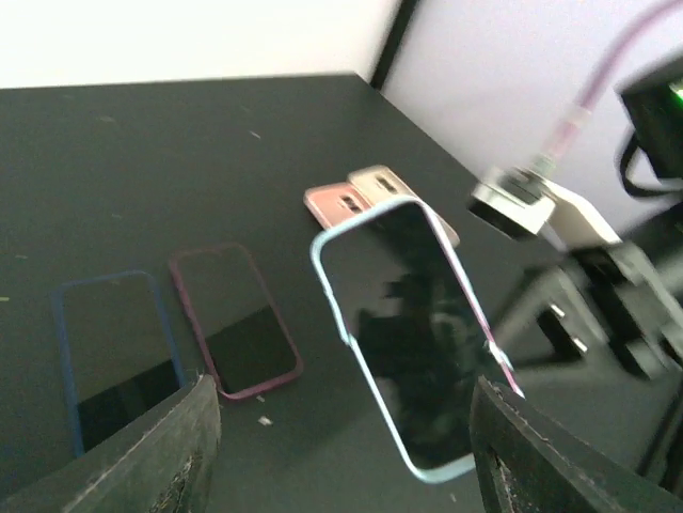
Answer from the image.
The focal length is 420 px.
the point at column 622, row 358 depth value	21 centimetres
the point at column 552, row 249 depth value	61 centimetres
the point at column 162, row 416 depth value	7 centimetres
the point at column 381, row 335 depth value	23 centimetres
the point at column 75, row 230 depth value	38 centimetres
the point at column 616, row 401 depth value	45 centimetres
